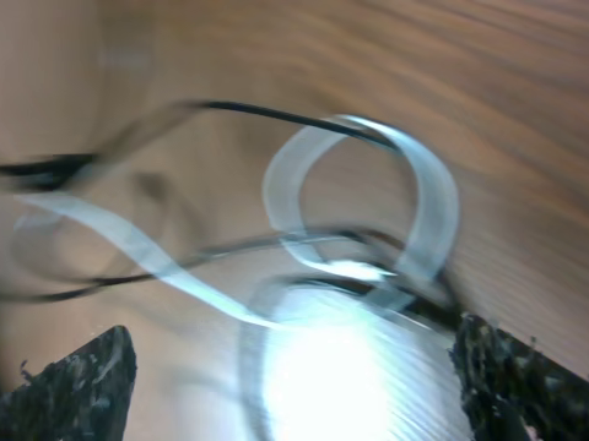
**Question:** Point 269,148 or point 90,366, farther from camera? Answer in a sentence.
**Answer:** Comparing how far point 269,148 and point 90,366 are from the camera, the farther is point 269,148.

**Question:** Where along the depth axis is point 258,156, counting from the camera? Answer in a sentence.
**Answer:** Measured from the camera, point 258,156 is 0.267 m away.

**Question:** How far is point 179,267 from where the picture was taken? Answer in a sentence.
**Answer:** The distance from the camera to point 179,267 is 0.293 m.

**Question:** What depth does the camera see point 336,168 at? Answer in a sentence.
**Answer:** Point 336,168 lies at roughly 0.238 m from the camera.

